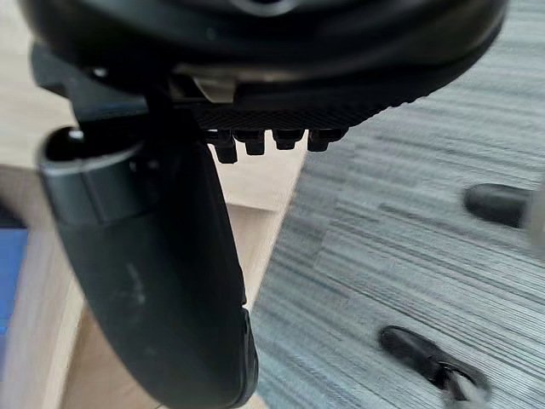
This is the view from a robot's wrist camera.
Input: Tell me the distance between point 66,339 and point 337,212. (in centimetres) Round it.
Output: Approximately 52 cm.
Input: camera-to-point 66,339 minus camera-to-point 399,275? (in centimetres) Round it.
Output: About -24 cm.
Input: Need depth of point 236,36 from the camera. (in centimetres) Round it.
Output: 4 cm.
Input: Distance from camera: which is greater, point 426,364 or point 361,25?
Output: Point 426,364 is further away.
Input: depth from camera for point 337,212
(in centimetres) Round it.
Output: 61 cm, roughly.
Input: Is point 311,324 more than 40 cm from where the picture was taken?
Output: yes
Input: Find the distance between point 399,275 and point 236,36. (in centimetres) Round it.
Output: About 59 cm.
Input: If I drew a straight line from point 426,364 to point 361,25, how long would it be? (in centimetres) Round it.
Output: Around 62 cm.
